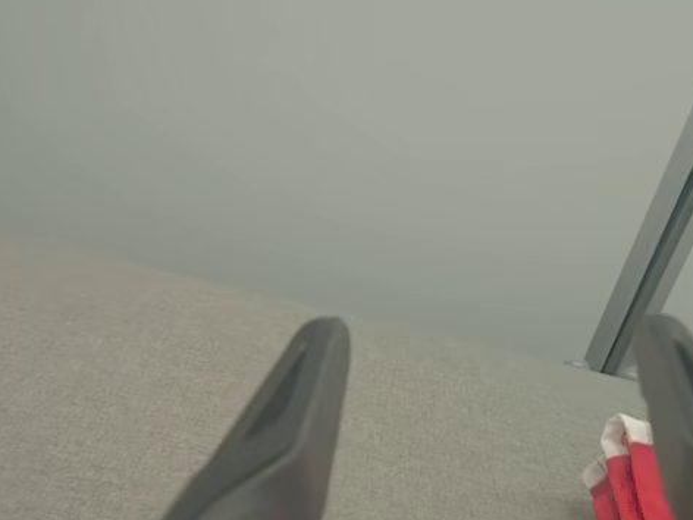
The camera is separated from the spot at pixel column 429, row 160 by 0.742m.
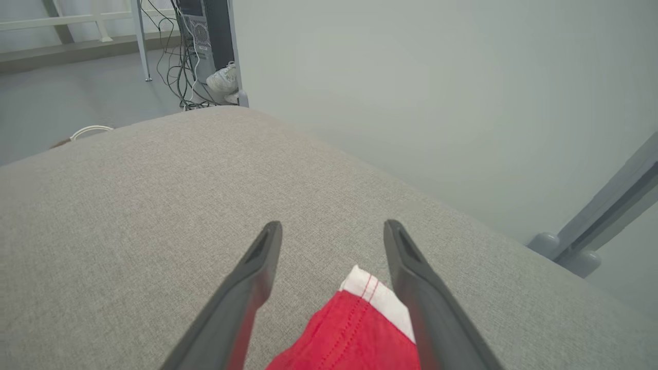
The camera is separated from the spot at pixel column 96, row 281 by 0.193m.
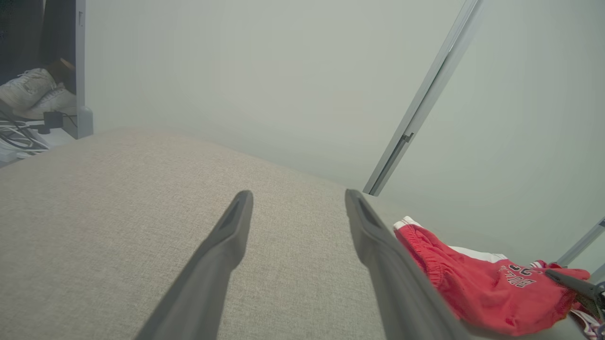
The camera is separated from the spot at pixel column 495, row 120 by 0.743m.
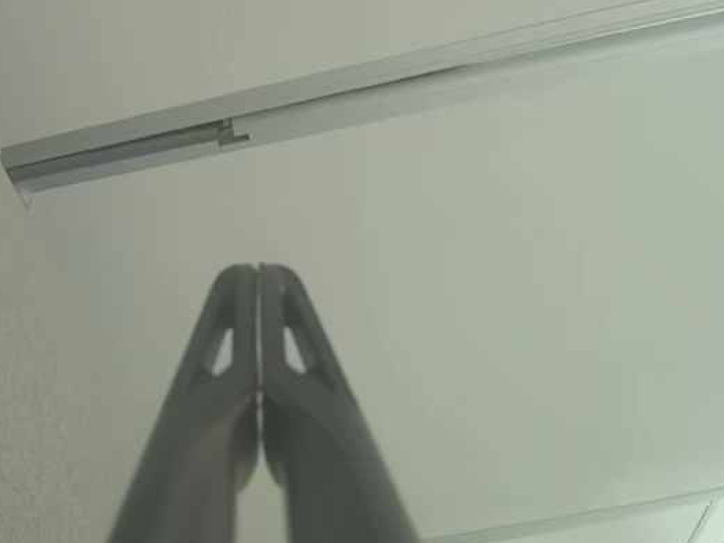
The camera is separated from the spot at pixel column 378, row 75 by 0.727m.
